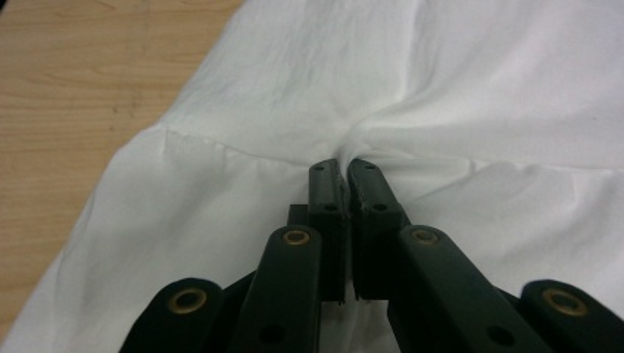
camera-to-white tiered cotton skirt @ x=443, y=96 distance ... 4.9 inches.
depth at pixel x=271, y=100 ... 5.0 inches.
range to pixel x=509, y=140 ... 4.4 inches.
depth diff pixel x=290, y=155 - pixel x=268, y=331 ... 2.5 inches.
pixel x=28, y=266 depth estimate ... 4.2 inches.
